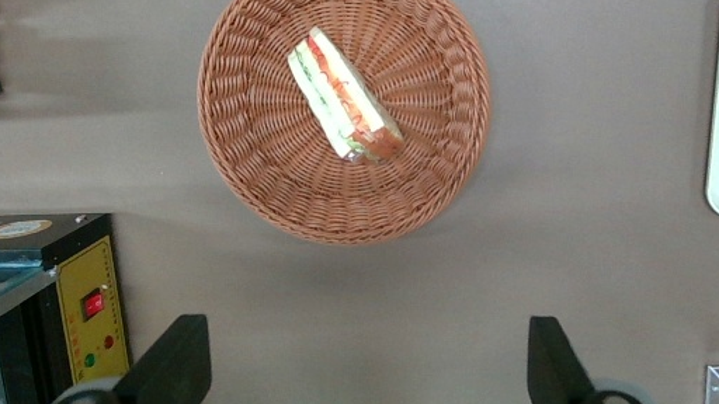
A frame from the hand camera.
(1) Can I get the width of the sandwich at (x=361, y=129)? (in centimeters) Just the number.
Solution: 5.4
